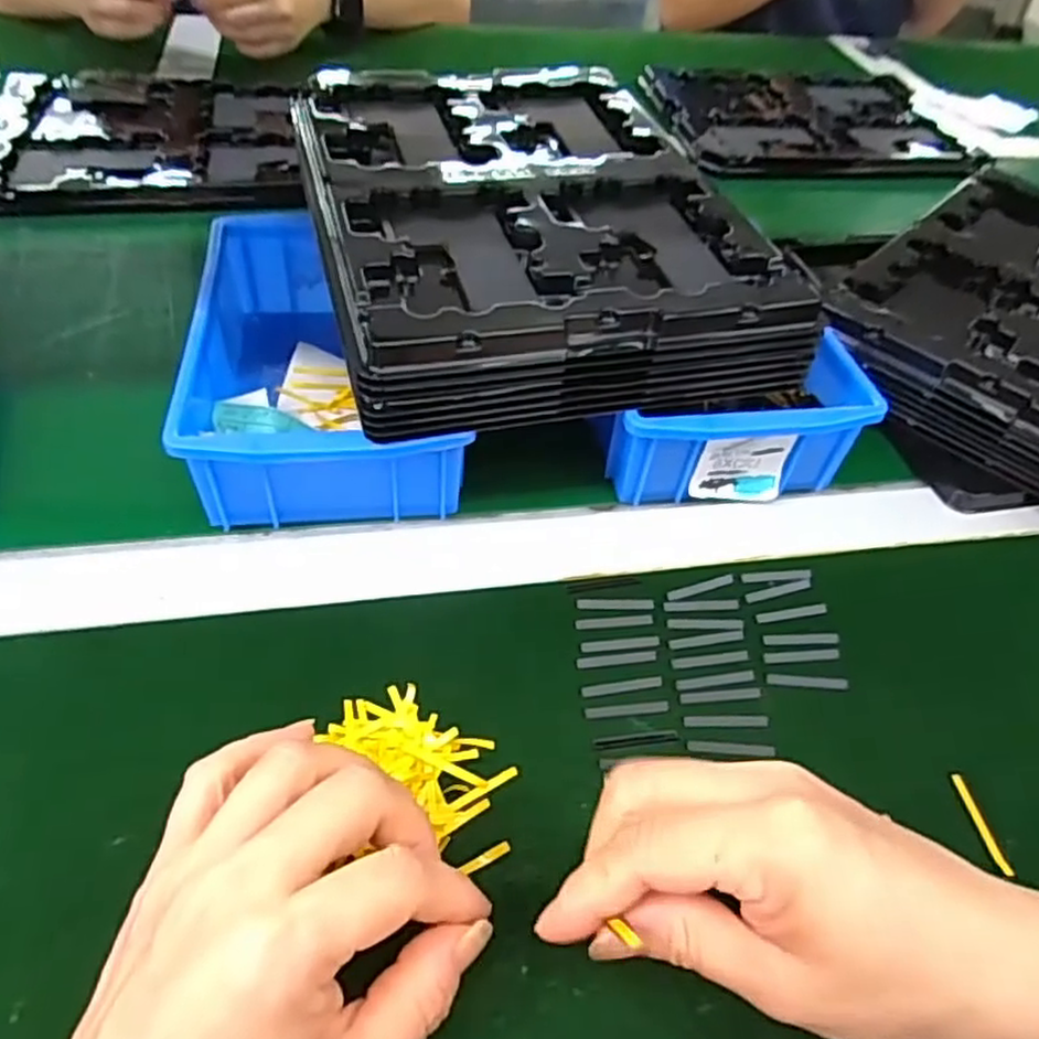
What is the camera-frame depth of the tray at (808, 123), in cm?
77.2
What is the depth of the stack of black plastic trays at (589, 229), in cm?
42.9
